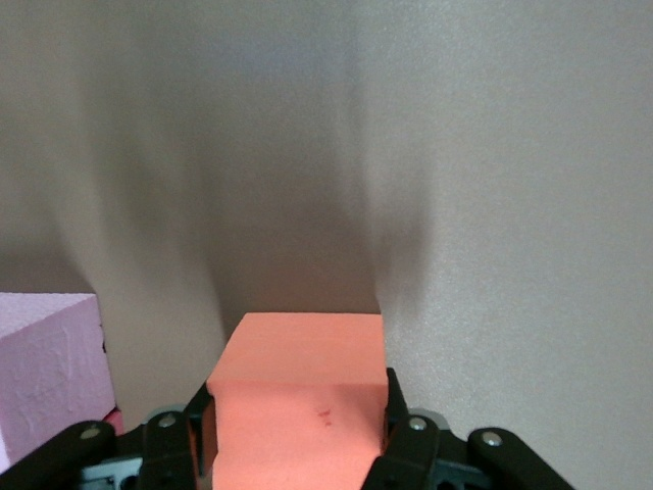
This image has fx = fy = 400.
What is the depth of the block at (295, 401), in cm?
12.6
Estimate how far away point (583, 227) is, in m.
0.162
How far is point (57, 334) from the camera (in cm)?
16.4
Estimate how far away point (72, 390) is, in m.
0.172
